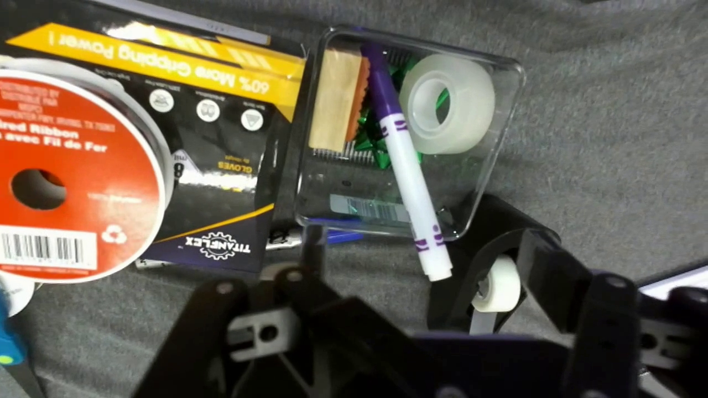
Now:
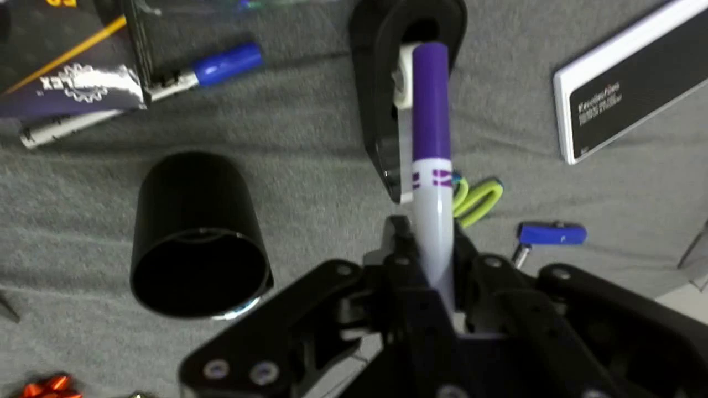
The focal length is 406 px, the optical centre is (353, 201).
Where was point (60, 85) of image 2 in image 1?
[199, 244]
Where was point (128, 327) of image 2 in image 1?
out of view
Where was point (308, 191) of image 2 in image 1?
hidden
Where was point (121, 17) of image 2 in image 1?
[271, 205]
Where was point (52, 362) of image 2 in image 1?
out of view
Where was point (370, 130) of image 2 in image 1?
[441, 316]
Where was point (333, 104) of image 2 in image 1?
[410, 279]
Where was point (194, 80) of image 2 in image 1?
[298, 242]
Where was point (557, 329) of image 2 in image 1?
on the gripper
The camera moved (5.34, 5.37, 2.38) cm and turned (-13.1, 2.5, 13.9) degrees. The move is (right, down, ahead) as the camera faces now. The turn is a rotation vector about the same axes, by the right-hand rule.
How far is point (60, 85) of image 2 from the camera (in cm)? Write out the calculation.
Match in image 1: (199, 244)
Lens distortion: small
Corrected for the turn = (199, 244) rotated by (13.1, -2.5, -13.9) degrees = (184, 190)
Shift in x = 184 - 60 = 124 px
Pixels from centre = 184 - 353 = -169 px
Depth = (focal length · move right - pixels from centre · move ahead) / shift = (406 · 5.34 - (-169) · 2.38) / 124 = (2168.04 - (-402.22)) / 124 = 2570.26 / 124 = 20.7 cm
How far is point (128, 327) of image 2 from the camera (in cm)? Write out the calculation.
Match in image 1: out of view, so can't triangulate
Depth ≈ 39.9 cm
